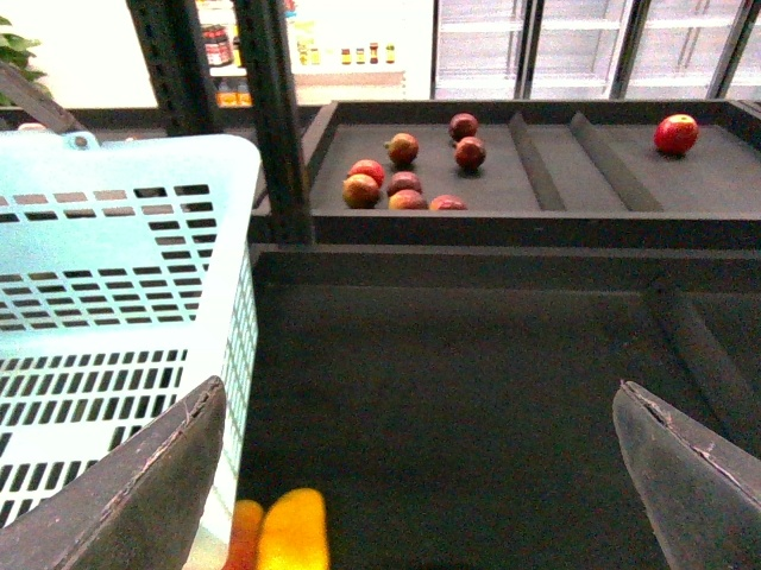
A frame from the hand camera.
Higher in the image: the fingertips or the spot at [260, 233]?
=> the spot at [260, 233]
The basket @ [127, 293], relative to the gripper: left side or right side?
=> left
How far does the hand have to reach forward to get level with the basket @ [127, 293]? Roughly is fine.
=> roughly 30 cm
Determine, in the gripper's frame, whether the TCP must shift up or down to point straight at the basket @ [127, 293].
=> down
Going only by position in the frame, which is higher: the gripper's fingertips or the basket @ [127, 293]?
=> the basket @ [127, 293]
